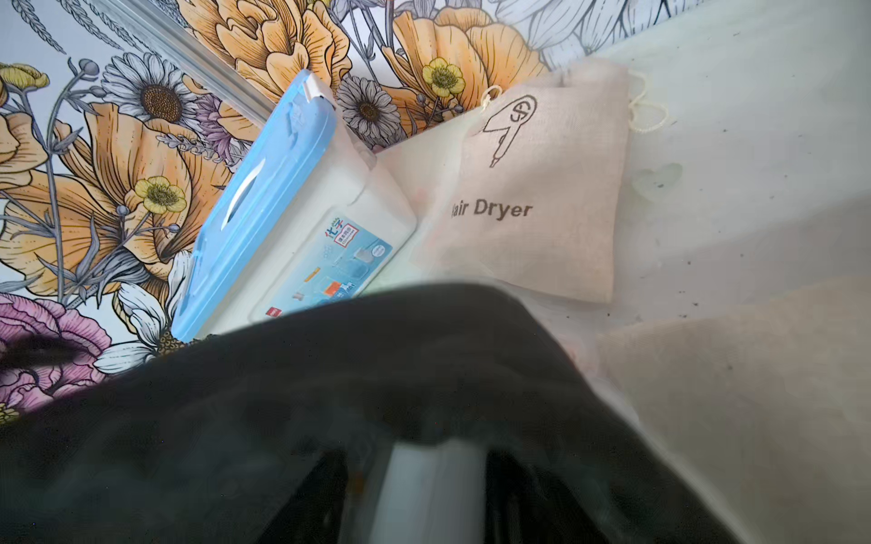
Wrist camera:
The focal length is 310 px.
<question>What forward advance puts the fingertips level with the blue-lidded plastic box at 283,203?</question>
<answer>Estimated 24.4 centimeters.</answer>
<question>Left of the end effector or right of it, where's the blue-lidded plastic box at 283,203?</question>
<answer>I'd say left.</answer>
